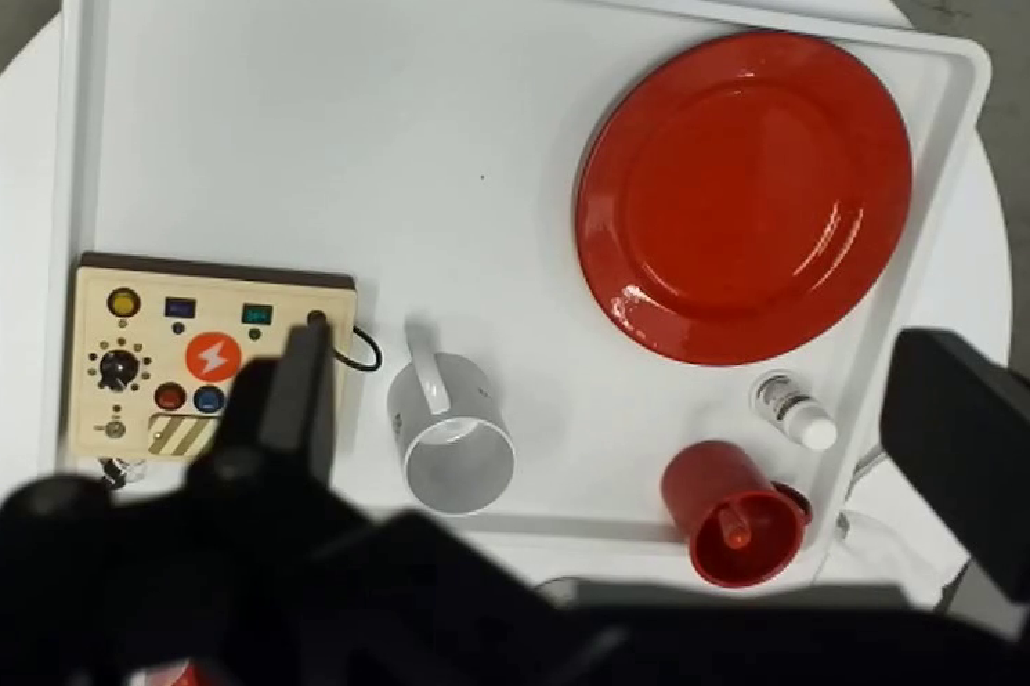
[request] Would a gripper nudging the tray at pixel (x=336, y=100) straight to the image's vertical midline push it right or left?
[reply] right
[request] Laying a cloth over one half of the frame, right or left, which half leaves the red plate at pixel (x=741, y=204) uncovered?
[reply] left
